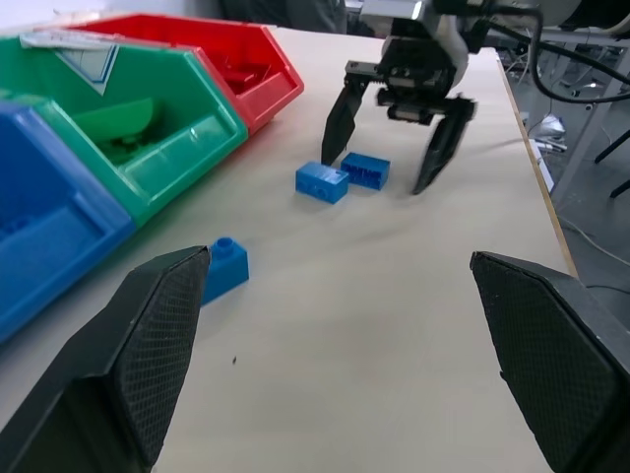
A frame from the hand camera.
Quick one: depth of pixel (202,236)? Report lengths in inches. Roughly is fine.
9in, roughly.
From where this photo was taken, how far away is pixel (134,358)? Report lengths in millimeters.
Pixel (134,358) sits about 61mm away.
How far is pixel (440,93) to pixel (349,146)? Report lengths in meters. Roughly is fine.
My estimate is 0.08m.
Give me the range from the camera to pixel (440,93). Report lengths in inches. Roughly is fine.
It's about 11in away.
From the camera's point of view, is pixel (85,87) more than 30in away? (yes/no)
no
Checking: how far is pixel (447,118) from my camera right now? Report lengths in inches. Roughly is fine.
Somewhere near 11in.
